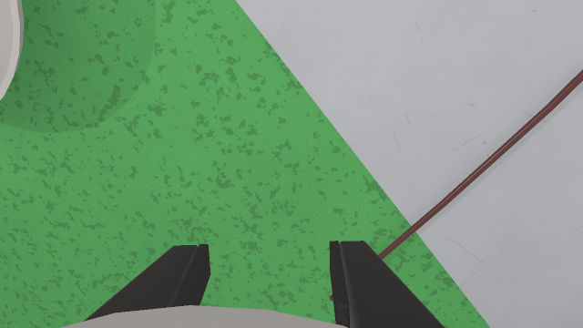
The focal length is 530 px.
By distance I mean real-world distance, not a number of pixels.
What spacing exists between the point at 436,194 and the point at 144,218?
6.20 inches

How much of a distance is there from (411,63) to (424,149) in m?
0.04

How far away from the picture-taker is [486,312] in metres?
0.29

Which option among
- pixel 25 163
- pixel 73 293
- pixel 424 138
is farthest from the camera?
pixel 73 293

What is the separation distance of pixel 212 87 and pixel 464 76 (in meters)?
0.11

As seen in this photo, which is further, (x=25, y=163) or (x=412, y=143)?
(x=25, y=163)

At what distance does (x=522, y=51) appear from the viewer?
216mm

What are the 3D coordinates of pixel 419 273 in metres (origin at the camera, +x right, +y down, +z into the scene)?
(0.068, 0.058, 0.284)

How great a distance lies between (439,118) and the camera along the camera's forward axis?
23.7 centimetres

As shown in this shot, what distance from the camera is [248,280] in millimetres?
307

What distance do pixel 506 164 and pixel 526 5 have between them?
0.235 ft

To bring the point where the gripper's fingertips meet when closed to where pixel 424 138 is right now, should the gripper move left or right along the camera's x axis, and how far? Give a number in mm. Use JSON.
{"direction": "right", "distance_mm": 66}

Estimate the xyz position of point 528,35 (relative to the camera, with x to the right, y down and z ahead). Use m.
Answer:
(0.095, -0.051, 0.213)

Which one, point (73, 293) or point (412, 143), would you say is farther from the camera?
point (73, 293)

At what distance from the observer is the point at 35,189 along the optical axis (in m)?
0.30

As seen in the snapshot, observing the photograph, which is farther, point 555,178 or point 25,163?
point 25,163

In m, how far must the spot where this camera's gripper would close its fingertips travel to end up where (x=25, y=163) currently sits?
0.21

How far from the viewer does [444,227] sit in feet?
0.87

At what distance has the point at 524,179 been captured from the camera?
0.24m

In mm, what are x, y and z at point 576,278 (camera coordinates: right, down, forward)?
(143, 57, 268)

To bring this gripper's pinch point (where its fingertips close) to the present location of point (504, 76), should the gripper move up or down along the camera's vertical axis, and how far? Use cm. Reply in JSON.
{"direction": "up", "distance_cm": 6.1}

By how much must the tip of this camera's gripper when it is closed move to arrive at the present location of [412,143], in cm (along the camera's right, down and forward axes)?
(6.1, -3.4, 10.7)

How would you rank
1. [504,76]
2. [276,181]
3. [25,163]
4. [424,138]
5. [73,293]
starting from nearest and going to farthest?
1. [504,76]
2. [424,138]
3. [276,181]
4. [25,163]
5. [73,293]

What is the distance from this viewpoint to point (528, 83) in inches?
8.76

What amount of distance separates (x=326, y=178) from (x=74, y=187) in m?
0.14

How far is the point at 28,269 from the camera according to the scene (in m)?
0.33

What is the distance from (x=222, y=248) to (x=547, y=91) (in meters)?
0.18
